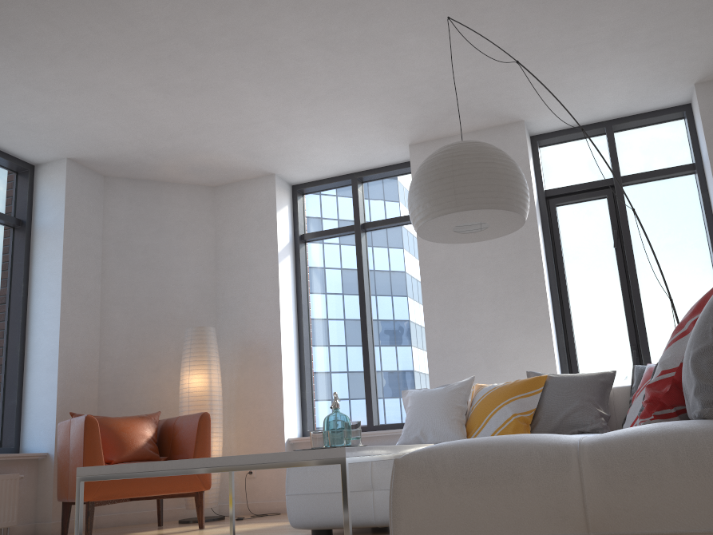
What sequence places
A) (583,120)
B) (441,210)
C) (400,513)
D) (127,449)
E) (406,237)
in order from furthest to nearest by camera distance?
(406,237) > (583,120) > (127,449) > (441,210) > (400,513)

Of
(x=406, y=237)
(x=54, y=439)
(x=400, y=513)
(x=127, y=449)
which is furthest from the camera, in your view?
(x=406, y=237)

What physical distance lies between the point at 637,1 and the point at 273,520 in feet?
14.1

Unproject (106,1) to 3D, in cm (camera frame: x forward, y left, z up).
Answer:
(407, 141, 150)

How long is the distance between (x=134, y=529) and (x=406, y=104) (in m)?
3.79

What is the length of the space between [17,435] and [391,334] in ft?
10.2

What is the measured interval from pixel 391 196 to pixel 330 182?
609 millimetres

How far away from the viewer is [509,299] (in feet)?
18.2

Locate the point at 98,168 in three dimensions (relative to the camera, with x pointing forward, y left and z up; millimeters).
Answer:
(6271, 2253, 862)

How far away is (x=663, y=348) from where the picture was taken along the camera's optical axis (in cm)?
547

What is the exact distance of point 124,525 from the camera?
5730mm

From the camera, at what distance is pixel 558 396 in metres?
4.15

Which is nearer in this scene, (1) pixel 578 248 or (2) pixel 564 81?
(2) pixel 564 81

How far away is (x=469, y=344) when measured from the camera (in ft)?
18.3

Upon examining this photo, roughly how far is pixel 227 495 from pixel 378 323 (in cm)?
197

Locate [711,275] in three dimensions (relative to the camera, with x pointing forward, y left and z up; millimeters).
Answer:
(5464, -2775, -59)

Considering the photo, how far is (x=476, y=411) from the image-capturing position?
4284mm

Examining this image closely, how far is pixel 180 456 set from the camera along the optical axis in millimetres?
5056

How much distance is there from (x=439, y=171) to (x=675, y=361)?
4.96ft

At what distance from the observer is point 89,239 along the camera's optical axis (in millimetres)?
6121

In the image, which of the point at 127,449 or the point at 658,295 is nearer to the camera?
the point at 127,449

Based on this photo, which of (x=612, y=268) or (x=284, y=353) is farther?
(x=284, y=353)

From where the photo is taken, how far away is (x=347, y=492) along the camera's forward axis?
2272 millimetres
